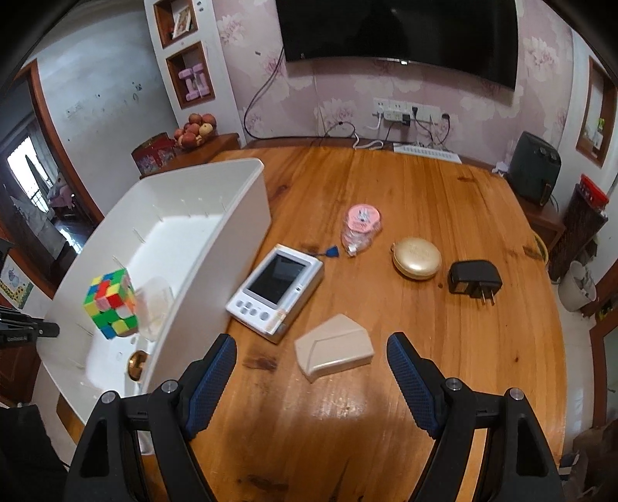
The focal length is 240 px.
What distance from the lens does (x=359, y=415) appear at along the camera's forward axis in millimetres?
168

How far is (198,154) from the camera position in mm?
1029

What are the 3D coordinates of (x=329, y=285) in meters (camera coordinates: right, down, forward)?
(0.017, 0.012, 0.248)

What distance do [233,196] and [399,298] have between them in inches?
9.86

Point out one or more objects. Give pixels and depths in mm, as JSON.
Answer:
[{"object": "gold-capped bottle", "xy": [136, 362], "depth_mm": 160}, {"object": "beige case", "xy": [332, 352], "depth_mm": 180}, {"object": "bin wall", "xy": [216, 270], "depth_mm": 192}]

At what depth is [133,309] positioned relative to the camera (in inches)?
8.68

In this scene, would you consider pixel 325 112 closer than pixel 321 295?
No

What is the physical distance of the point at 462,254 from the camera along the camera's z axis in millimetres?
252

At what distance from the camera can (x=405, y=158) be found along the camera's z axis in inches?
15.70

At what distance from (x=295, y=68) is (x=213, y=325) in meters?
1.273

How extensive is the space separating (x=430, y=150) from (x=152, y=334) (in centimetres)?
123.8

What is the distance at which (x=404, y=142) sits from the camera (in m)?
1.062

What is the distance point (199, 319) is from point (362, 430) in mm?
160

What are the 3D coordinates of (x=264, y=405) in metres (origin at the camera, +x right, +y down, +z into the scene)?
(-0.042, 0.114, 0.181)

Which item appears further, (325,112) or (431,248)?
(325,112)

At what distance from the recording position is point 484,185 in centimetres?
33.5

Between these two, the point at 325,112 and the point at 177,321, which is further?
the point at 325,112

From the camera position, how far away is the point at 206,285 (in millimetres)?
180
